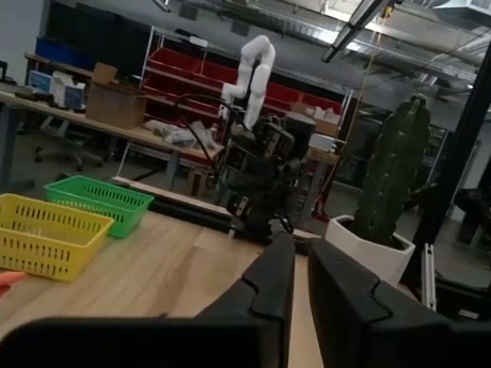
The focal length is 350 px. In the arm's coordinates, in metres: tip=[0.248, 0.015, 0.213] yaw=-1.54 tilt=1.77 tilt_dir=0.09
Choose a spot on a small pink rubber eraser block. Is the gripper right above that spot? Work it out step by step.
Small pink rubber eraser block: at (8, 277)
Where the gripper would land: below the picture
Offset right in the picture ≈ -0.210 m
Offset up in the picture ≈ 0.181 m
Picture right, in the arm's axes = (cos(yaw), sin(yaw)) = (cos(-1.54), sin(-1.54)) = (0.031, -1.000)
Picture up, in the arm's axes = (-sin(yaw), cos(yaw)) = (1.000, 0.031)
Move = offset right × picture right + offset up × picture up = -0.210 × (0.031, -1.000) + 0.181 × (1.000, 0.031) = (0.174, 0.216) m
Goal = tip + move = (0.248, 0.015) + (0.174, 0.216) = (0.422, 0.231) m
Distance to move = √(0.174² + 0.216²) = 0.277 m
Lined up (within 0.02 m)? 0.277 ≥ 0.02, so no
